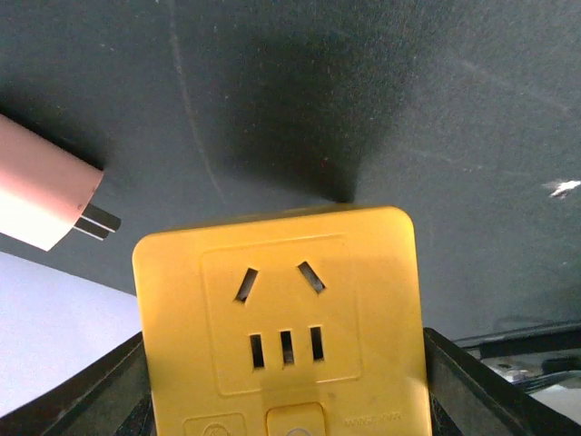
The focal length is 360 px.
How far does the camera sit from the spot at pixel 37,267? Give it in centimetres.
25.5 cm.
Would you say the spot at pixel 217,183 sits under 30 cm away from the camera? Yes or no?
Yes.
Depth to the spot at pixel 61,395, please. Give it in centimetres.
6.0 cm.
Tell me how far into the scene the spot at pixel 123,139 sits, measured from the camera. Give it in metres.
0.121 m.
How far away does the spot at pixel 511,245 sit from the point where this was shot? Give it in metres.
0.138 m.
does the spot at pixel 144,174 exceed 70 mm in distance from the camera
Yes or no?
Yes.
